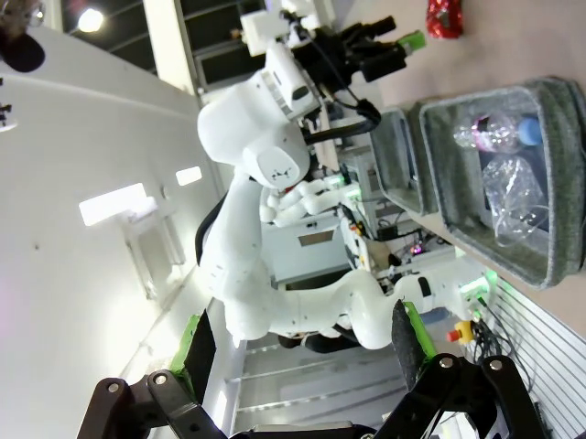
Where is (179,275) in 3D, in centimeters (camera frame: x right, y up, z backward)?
(-116.2, -49.9, -333.2)

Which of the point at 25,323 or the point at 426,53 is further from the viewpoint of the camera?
the point at 25,323

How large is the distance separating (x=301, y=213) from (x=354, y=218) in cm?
47.9

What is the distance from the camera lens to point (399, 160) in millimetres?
857

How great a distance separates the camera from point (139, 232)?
2781 millimetres

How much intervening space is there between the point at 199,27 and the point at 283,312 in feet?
18.697

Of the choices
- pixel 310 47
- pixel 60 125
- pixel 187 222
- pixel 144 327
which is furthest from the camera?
pixel 187 222

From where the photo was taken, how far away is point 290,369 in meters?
3.859

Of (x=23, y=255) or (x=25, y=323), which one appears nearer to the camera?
(x=25, y=323)

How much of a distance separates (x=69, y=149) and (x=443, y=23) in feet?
7.997

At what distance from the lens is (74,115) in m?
2.117

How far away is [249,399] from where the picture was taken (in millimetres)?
3476

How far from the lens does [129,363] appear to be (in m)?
2.011

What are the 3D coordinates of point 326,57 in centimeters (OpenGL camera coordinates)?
(4.6, 22.3, -40.0)

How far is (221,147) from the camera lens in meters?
0.462

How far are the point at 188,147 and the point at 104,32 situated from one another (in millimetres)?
2638

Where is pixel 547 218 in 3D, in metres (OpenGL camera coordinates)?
(0.332, 0.012, -0.346)

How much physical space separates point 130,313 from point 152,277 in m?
0.527

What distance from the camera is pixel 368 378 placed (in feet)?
11.513

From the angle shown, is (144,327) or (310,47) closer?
(310,47)

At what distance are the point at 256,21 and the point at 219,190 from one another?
291.1 cm

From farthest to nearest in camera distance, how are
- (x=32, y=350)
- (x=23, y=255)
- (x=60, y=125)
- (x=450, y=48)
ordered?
(x=60, y=125)
(x=23, y=255)
(x=32, y=350)
(x=450, y=48)

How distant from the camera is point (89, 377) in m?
1.623
